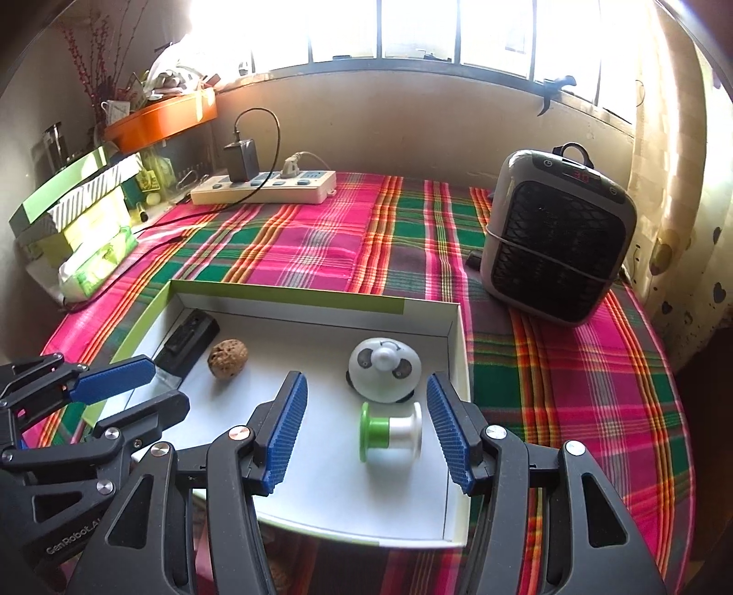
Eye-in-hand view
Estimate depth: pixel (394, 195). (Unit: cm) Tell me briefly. 38.8 cm.
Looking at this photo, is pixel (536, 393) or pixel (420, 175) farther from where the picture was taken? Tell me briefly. Pixel (420, 175) is the more distant one.
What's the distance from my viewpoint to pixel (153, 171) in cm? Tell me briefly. It's roughly 40.7 cm from the lens.
